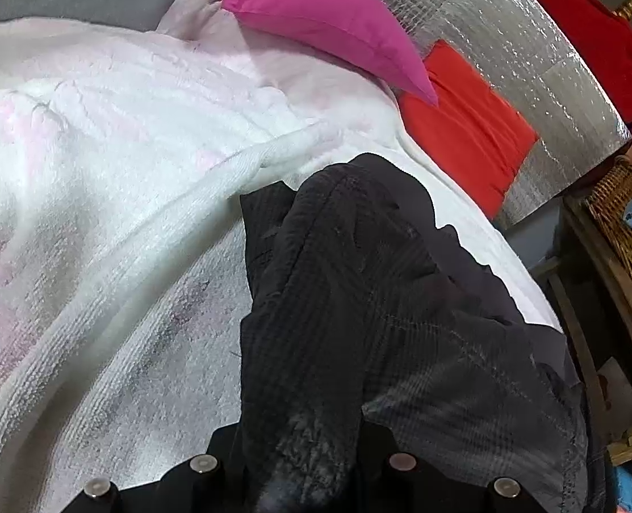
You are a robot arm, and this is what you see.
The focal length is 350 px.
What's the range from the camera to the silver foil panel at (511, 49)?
75.6 cm.

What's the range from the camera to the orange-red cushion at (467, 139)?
78.9 cm.

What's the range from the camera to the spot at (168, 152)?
21.7 cm.

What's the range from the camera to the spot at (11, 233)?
11.6 cm.

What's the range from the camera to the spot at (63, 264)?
12.5 cm.

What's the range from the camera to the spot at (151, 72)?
28.1 cm.

